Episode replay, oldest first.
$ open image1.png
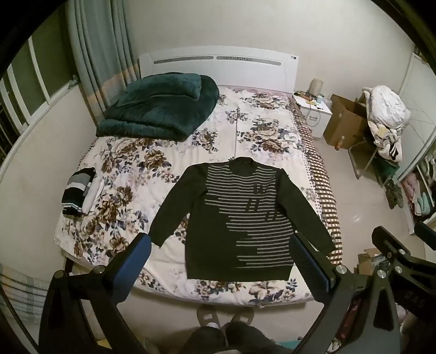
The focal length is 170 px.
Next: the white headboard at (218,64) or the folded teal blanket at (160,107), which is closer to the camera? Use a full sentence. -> Comparing how far the white headboard at (218,64) and the folded teal blanket at (160,107) are from the camera, the nearer is the folded teal blanket.
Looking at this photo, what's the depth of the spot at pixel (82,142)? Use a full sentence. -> From the lens, the spot at pixel (82,142) is about 1.014 m away.
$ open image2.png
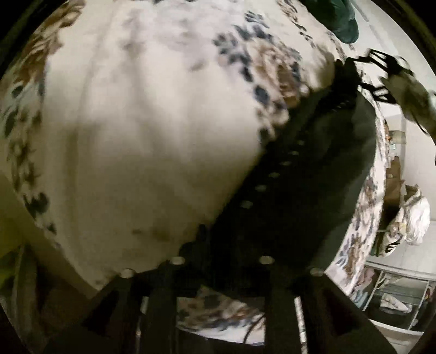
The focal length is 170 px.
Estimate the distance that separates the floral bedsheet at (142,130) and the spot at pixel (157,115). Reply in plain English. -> Straight-line distance, the floral bedsheet at (142,130) to the spot at pixel (157,115): 0.017 m.
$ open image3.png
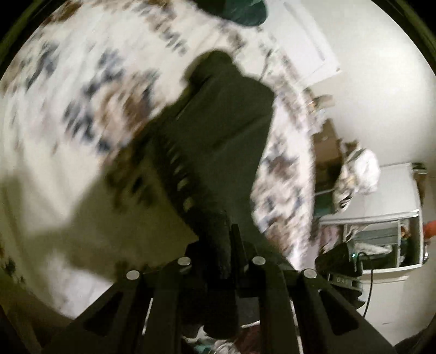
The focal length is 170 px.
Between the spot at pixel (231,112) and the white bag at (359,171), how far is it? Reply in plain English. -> Straight-line distance, the white bag at (359,171) to the spot at pixel (231,112): 1.820 m.
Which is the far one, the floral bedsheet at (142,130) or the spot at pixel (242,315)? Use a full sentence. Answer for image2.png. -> Of the floral bedsheet at (142,130) and the spot at pixel (242,315), the camera is farther from the spot at pixel (242,315).
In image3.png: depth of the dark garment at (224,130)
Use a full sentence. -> In camera coordinates, the dark garment at (224,130) has a depth of 0.318 m.
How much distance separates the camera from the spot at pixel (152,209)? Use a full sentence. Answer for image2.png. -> The distance between the lens and the spot at pixel (152,209) is 0.121 m.
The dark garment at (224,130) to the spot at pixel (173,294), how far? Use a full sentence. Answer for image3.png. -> The Euclidean distance from the dark garment at (224,130) to the spot at pixel (173,294) measures 0.303 m.
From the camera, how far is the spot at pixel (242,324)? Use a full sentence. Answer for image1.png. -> The camera depth at the spot at pixel (242,324) is 0.704 m.
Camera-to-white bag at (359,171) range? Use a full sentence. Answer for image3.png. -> The camera is separated from the white bag at (359,171) by 1.370 m.
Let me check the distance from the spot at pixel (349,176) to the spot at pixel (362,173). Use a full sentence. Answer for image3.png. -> The segment joining the spot at pixel (349,176) and the spot at pixel (362,173) has a length of 0.184 m.
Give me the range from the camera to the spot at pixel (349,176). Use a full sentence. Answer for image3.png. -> Seen from the camera, the spot at pixel (349,176) lies at a depth of 1.429 m.
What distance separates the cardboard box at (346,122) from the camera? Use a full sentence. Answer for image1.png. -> The cardboard box at (346,122) has a depth from the camera of 1.445 m.
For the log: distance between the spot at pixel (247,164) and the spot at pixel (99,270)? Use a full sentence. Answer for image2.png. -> Measured point to point, the spot at pixel (247,164) and the spot at pixel (99,270) are 0.165 m apart.
